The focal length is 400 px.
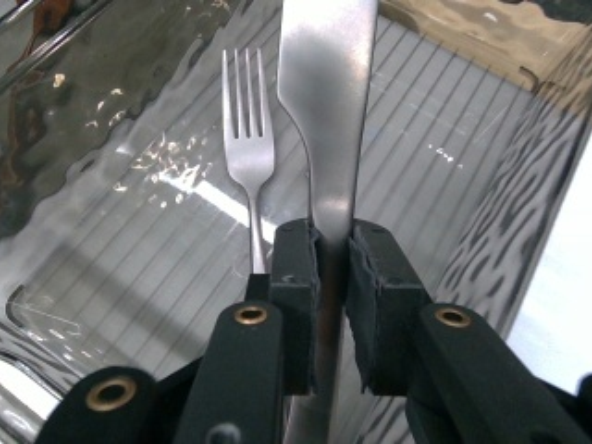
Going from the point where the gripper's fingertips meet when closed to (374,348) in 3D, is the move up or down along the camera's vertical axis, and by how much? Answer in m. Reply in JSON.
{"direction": "down", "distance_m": 0.017}

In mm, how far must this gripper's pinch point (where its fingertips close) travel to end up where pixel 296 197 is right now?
78

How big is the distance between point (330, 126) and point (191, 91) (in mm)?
137

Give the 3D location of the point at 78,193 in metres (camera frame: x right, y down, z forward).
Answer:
(-0.098, -0.013, 0.179)

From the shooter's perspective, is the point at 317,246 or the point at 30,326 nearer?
the point at 317,246

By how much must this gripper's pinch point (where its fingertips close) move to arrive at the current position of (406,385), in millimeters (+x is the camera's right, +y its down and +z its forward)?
(14, 24, -37)

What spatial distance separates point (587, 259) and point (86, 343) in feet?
0.737

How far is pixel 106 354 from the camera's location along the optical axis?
0.521ft

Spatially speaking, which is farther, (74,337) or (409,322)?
(74,337)

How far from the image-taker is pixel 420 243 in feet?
0.604

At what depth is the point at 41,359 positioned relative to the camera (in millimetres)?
149

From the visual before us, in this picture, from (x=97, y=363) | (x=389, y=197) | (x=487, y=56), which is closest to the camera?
(x=97, y=363)

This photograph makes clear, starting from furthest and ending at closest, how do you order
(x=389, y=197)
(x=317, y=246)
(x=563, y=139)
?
1. (x=389, y=197)
2. (x=563, y=139)
3. (x=317, y=246)

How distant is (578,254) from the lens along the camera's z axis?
0.190 meters

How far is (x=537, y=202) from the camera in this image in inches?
4.85

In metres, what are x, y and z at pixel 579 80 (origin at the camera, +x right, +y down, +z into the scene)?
(0.109, -0.055, 0.156)

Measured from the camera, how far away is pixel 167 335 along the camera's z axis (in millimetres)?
163

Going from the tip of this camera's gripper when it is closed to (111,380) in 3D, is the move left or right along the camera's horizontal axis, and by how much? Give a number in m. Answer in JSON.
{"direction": "left", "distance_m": 0.033}

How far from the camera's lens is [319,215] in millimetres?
92

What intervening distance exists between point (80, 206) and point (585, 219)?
239 mm

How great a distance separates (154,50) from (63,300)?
0.370 feet

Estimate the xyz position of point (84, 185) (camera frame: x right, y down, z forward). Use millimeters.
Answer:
(-95, -16, 179)

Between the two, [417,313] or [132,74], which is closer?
[417,313]

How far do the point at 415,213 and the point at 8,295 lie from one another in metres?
0.181

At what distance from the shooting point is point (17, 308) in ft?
0.534

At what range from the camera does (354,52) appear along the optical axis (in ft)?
0.271

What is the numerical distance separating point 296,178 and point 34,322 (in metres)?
0.128
